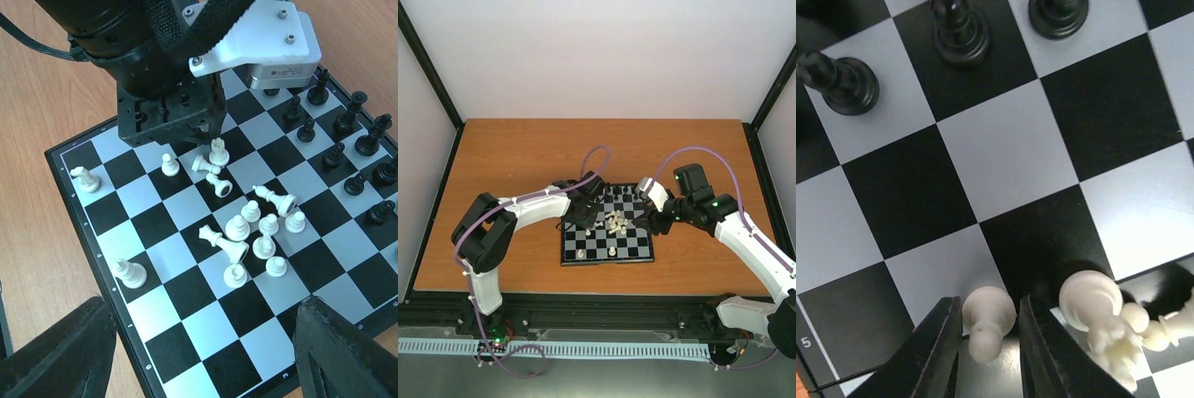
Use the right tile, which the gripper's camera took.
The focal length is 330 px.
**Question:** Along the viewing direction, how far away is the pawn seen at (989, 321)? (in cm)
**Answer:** 8.7 cm

